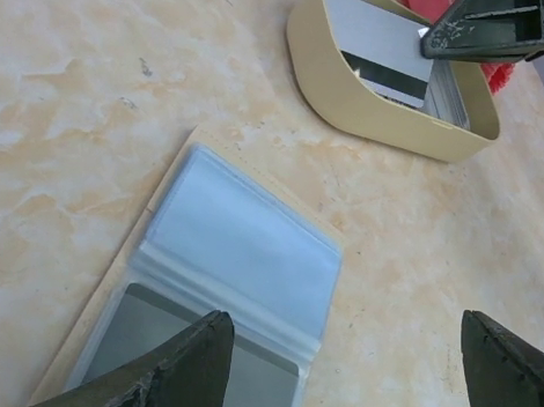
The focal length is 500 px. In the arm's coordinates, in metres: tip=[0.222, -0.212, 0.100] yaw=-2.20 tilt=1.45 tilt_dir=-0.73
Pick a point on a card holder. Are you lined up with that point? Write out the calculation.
Card holder: pixel (234, 253)
Spot straight below the gripper: (210, 390)
Error right in the image ≈ -0.004 m
Error up in the image ≈ 0.059 m
Image right, in the arm's axes = (cos(yaw), sin(yaw)) = (cos(-2.20), sin(-2.20)) = (-0.589, -0.808)
Image up, in the arm's axes = (-sin(yaw), cos(yaw)) = (0.808, -0.589)
Move = error right * image right + error up * image up = -0.004 * (-0.589, -0.808) + 0.059 * (0.808, -0.589) = (0.050, -0.032) m
Target = tip + move = (0.222, -0.212) + (0.050, -0.032) = (0.272, -0.244) m
Distance to move = sqrt(0.050^2 + (-0.032)^2) = 0.059 m
Lined up (within 0.02 m)? 0.059 >= 0.02, so no
